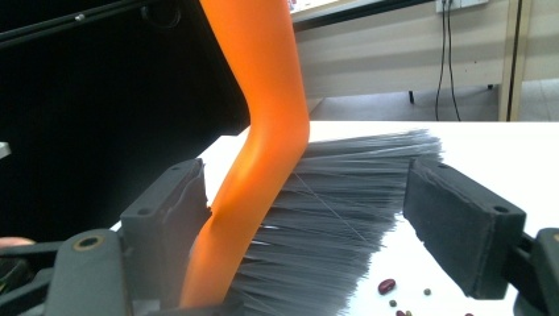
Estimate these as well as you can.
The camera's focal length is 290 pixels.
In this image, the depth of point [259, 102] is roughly 9 centimeters.
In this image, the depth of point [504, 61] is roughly 115 centimeters.
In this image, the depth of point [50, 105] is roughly 103 centimeters.
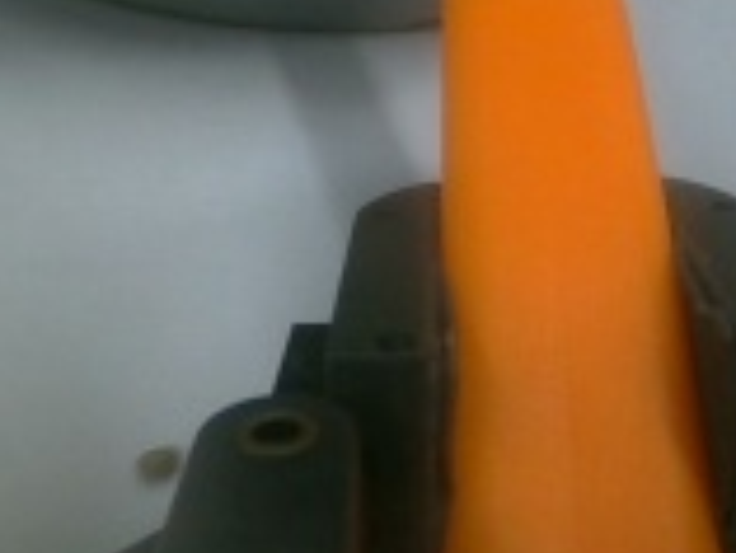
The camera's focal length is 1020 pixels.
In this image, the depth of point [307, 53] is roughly 21 centimeters.
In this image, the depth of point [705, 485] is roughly 8 centimeters.
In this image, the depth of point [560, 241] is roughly 8 centimeters.
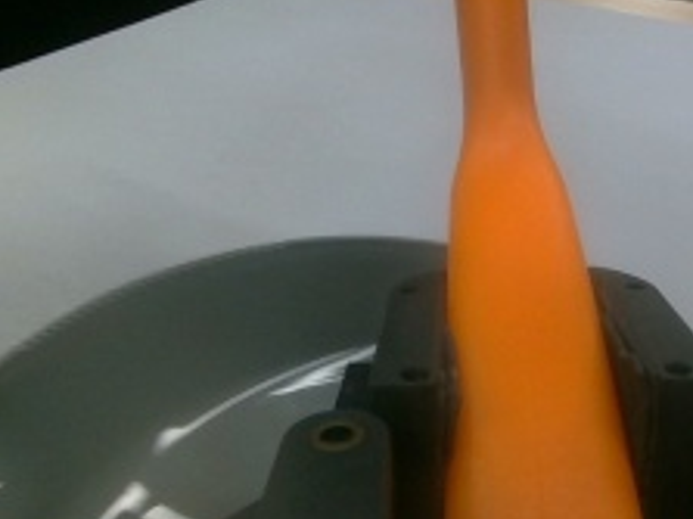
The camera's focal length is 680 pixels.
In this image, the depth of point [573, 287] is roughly 10 centimeters.
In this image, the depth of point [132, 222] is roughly 28 centimeters.
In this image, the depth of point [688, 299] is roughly 20 centimeters.
